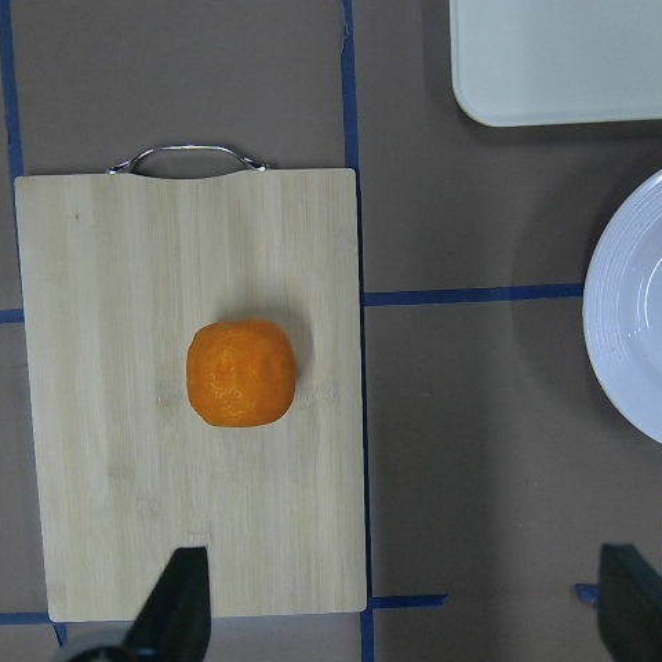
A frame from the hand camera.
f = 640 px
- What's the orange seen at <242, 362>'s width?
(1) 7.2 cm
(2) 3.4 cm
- 1
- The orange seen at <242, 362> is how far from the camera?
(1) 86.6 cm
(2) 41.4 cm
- 2
